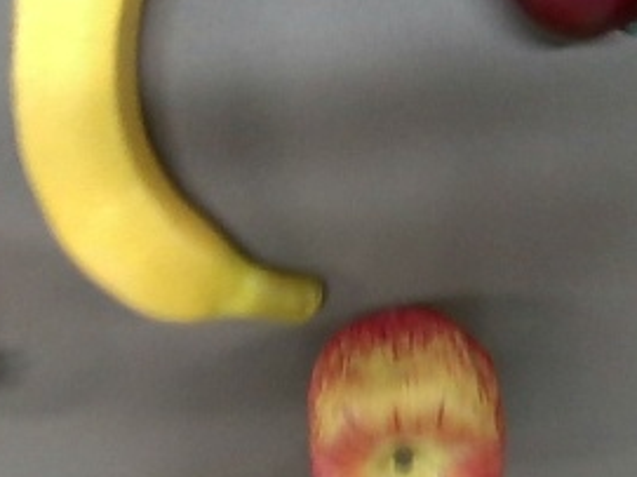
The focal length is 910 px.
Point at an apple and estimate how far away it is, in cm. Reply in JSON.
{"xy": [403, 398], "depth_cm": 27.9}
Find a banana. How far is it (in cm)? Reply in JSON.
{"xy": [116, 212], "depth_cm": 28.2}
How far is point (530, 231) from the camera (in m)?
0.315
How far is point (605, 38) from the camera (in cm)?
29.0
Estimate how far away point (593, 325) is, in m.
0.329
